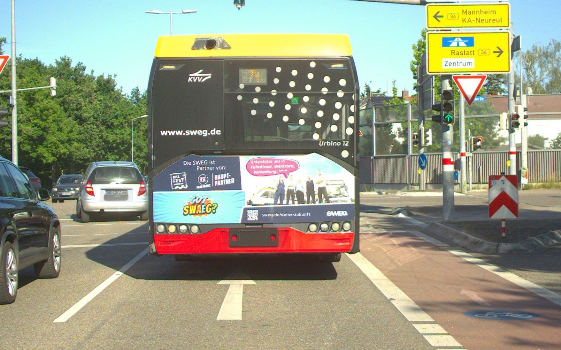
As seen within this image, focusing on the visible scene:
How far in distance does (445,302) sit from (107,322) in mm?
3737

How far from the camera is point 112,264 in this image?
643 inches

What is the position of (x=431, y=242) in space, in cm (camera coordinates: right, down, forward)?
(274, 121, 1989)

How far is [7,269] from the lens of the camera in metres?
11.4

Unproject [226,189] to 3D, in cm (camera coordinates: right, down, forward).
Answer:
(-64, 17, 1280)

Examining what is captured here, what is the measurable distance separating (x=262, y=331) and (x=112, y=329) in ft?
4.42

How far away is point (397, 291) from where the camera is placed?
12.8m

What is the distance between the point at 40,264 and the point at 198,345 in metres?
4.90

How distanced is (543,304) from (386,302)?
5.53 feet

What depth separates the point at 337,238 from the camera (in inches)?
505

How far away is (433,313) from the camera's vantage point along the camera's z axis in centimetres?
1097

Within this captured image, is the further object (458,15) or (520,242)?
(458,15)

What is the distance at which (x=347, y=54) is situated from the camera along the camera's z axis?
42.0 ft

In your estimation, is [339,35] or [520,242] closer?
[339,35]

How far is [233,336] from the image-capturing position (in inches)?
374

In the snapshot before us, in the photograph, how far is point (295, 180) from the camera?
12.8 metres

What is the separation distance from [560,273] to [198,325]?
6.59 m

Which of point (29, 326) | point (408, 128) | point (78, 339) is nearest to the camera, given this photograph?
point (78, 339)

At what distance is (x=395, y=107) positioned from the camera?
68.7m

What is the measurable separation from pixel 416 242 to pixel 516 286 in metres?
6.57

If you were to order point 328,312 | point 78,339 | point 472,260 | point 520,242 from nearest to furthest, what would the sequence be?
point 78,339
point 328,312
point 472,260
point 520,242

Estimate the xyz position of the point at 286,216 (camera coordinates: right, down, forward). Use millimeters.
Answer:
(67, 477, 12772)

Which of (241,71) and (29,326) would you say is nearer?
(29,326)
